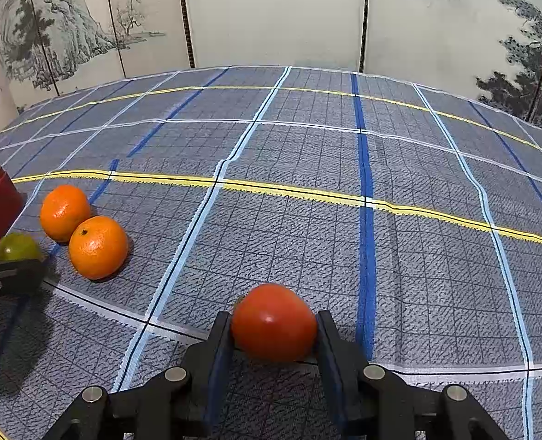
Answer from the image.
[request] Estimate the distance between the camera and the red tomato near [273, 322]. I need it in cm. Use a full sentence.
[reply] Looking through the camera, the red tomato near [273, 322] is about 9.7cm away.
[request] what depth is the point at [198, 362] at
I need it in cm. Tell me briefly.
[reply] The scene depth at the point at [198, 362] is 7.9cm.
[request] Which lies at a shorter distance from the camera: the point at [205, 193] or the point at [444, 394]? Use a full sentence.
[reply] Checking the point at [205, 193] against the point at [444, 394], the one with less depth is the point at [444, 394].
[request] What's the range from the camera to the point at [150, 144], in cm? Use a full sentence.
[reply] Seen from the camera, the point at [150, 144] lies at a depth of 25.5cm.
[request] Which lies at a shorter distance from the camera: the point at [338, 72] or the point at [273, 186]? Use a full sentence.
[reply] Comparing the point at [338, 72] and the point at [273, 186], the smaller distance from the camera belongs to the point at [273, 186].
